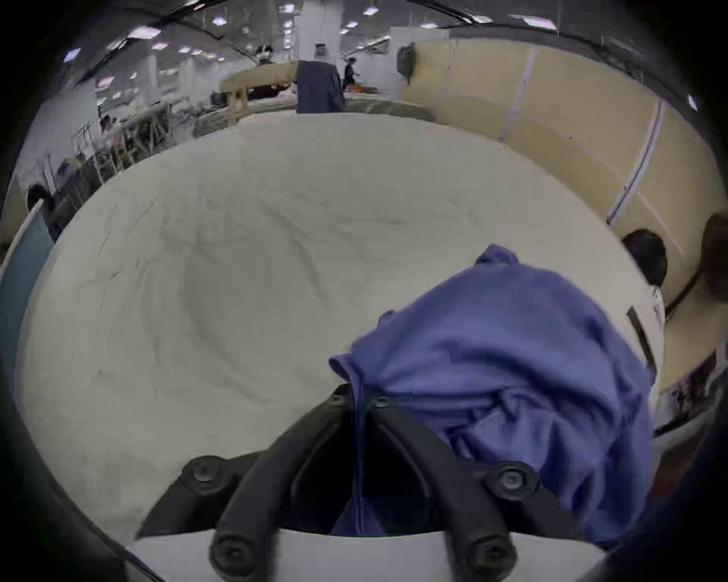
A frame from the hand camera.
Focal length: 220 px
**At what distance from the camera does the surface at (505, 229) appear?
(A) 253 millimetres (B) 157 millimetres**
(A)

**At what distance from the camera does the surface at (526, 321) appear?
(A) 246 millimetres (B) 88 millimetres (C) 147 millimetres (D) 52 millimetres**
(C)

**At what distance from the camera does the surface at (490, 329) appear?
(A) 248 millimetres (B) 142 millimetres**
(B)

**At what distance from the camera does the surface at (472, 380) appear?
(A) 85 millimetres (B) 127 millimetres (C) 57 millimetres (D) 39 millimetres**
(B)

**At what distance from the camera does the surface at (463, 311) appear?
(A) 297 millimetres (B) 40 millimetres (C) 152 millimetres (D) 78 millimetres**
(C)

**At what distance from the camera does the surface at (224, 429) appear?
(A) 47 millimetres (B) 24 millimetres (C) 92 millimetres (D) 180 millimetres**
(C)

